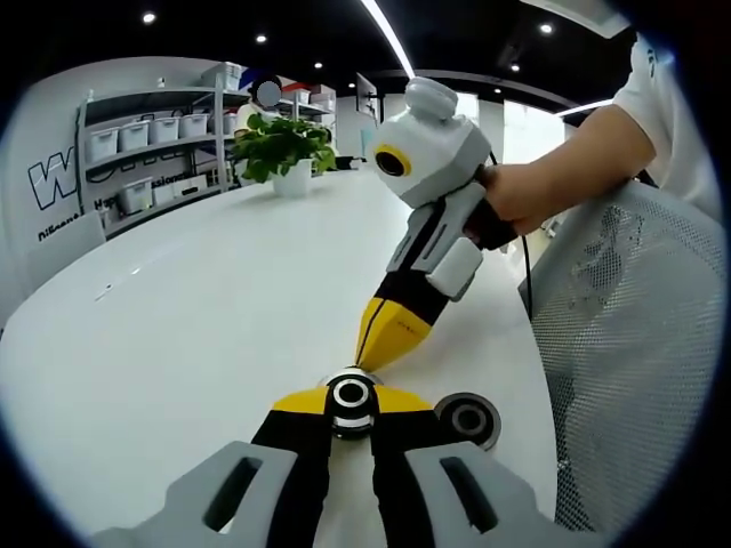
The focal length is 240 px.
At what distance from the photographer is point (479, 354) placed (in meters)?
0.171

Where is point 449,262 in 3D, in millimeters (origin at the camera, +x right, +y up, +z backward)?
(46, 9, -122)

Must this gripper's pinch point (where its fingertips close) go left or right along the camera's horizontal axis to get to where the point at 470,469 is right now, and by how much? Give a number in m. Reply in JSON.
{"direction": "right", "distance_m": 0.025}

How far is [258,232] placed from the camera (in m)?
0.439

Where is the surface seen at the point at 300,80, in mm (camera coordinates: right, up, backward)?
(-1167, 3771, -3346)

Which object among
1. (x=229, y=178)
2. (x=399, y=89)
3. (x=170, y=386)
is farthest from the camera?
(x=399, y=89)

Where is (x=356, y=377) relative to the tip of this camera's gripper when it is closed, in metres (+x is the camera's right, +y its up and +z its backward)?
(-0.007, 0.002, -0.015)

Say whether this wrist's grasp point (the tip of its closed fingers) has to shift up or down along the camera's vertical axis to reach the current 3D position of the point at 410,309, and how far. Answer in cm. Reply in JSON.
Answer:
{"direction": "up", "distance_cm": 4.1}

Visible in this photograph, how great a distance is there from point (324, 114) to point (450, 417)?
5.081m

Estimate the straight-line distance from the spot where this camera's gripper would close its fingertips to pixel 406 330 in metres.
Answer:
0.039

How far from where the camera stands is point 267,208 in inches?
25.05

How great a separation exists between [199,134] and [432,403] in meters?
2.603

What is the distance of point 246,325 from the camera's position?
0.660 ft

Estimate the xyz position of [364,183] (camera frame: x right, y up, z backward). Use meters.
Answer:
(0.012, 0.431, -1.036)

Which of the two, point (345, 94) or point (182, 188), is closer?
point (182, 188)

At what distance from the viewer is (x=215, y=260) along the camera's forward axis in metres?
0.327

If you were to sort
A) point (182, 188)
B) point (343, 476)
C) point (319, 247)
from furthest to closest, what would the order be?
1. point (182, 188)
2. point (319, 247)
3. point (343, 476)

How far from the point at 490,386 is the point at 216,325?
0.239m

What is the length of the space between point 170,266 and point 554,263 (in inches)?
22.05

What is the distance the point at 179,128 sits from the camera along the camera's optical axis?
141.0 centimetres

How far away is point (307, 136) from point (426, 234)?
713 millimetres

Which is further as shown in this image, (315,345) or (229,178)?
(229,178)

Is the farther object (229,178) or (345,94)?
(345,94)

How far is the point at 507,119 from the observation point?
3864mm

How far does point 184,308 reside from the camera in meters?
0.218

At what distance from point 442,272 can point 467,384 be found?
0.285ft

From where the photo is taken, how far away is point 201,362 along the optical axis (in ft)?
0.514
